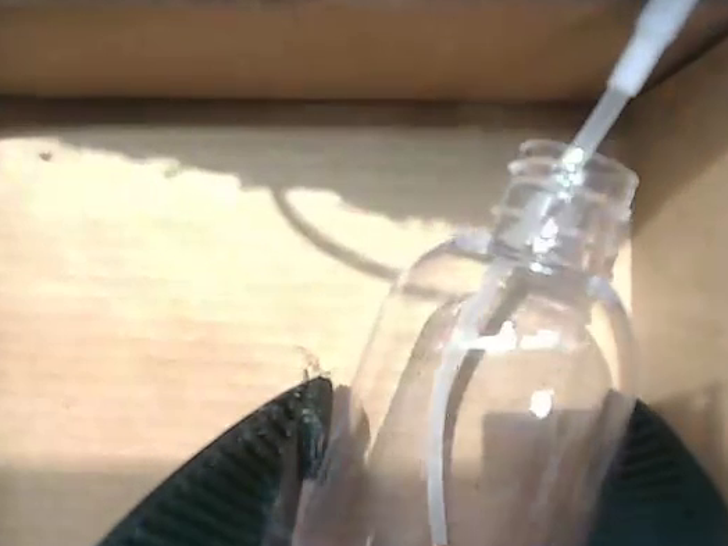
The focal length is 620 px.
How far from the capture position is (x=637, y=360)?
0.118 m

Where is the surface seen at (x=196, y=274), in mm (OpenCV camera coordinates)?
(-35, 0, 132)

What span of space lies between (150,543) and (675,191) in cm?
9.6

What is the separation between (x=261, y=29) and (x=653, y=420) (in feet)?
0.308

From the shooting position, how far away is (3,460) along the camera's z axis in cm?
13.9

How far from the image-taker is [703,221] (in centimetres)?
9.5

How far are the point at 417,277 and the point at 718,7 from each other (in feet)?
0.218

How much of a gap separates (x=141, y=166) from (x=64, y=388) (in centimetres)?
5.0

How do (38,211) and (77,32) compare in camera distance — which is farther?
(38,211)

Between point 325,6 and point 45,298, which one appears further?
point 45,298

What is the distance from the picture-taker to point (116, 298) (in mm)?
135

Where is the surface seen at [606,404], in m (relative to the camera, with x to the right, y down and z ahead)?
(0.045, 0.025, 0.115)

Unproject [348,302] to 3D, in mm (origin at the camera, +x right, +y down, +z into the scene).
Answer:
(-3, 6, 128)

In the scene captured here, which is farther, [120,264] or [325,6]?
[120,264]

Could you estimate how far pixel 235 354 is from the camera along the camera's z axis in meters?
0.132

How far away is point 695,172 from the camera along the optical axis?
97mm

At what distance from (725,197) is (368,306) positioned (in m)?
0.066

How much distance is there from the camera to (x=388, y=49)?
0.346ft

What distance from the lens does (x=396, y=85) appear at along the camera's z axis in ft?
0.392

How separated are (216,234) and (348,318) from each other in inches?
1.29

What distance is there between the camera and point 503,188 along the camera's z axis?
0.403ft
